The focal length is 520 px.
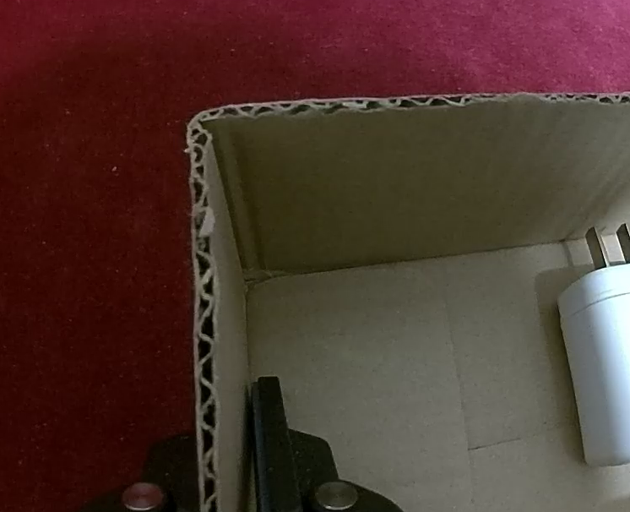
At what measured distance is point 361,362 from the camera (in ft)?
0.446

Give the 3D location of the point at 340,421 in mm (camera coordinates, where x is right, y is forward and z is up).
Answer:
(7, 130, -42)

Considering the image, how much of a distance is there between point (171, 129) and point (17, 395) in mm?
100

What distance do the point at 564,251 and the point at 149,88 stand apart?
0.153 metres

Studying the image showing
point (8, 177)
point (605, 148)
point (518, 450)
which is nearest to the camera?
point (605, 148)

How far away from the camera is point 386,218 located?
0.124 m

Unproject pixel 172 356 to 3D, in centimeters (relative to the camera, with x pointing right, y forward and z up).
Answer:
(-3.8, 13.5, -2.7)

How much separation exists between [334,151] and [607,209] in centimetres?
9.3

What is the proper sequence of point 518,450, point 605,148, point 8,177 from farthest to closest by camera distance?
point 8,177 → point 518,450 → point 605,148

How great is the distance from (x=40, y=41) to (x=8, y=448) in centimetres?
16.8

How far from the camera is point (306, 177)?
10.5 centimetres

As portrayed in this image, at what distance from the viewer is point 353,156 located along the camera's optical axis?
101 mm

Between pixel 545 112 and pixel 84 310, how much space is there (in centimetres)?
13.0

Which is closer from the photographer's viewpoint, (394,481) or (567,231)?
(394,481)

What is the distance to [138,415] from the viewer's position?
127 millimetres

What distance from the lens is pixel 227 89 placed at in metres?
0.176

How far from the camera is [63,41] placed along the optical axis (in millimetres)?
189

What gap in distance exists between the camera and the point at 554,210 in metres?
0.133

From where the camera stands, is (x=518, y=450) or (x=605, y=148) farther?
(x=518, y=450)

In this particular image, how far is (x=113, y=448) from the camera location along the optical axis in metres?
0.123

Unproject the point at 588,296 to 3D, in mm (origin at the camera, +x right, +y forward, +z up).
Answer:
(73, 125, -10)

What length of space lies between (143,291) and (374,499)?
9.2cm

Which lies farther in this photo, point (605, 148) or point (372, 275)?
point (372, 275)
